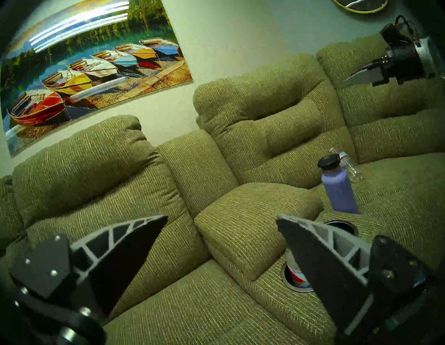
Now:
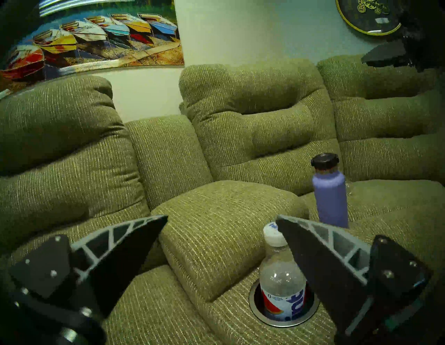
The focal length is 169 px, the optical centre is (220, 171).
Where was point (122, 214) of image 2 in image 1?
[173, 225]
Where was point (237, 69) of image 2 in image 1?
[242, 80]
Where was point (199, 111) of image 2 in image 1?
[216, 125]
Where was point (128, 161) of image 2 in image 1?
[169, 182]
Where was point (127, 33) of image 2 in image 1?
[135, 62]
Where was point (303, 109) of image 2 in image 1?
[309, 104]
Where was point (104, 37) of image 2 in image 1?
[115, 71]
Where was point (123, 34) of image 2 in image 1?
[131, 64]
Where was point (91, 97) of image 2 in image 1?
[128, 137]
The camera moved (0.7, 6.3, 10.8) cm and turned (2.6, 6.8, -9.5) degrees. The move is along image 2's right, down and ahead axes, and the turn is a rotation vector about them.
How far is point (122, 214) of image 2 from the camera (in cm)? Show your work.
Same point in image 1: (173, 225)
Lens distortion: too large to triangulate
Estimated depth ≈ 44.5 cm
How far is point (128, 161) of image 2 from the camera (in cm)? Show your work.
Same point in image 1: (169, 182)
Lens distortion: small
With the camera's turn undone = (169, 182) rotated by (-2.6, -6.8, 9.5) degrees = (144, 180)
Disparity in y = 180 − 161 = 19 px
Pixels from centre = 180 − 171 = 9 px
Depth = (focal length × move down − pixels from centre × move ahead) ÷ disparity = (169 × 6.3 − 9 × 10.8) ÷ 19 = (1064.7 − 97.2) ÷ 19 = 967.5 ÷ 19 = 50.9 cm
